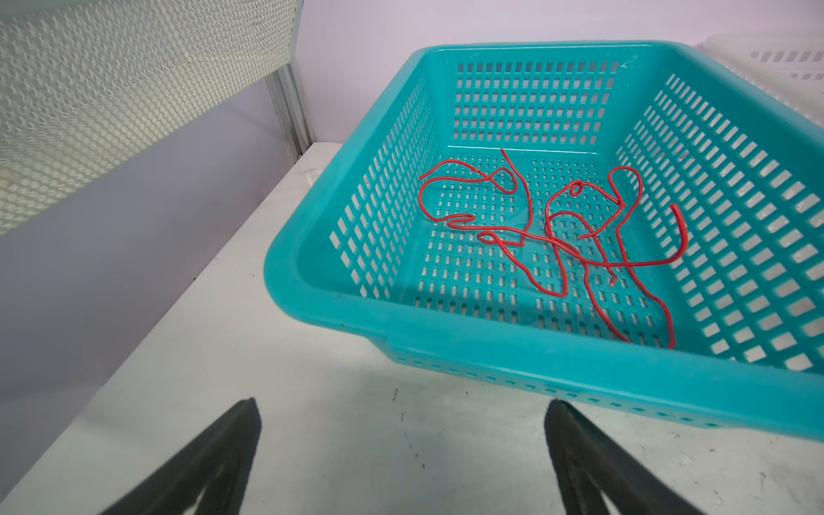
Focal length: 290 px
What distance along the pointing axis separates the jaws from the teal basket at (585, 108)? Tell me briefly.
Something like 29.2 cm.

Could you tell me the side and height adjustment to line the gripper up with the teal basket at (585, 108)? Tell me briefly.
I'd say 20.6 cm right and 7.8 cm up.

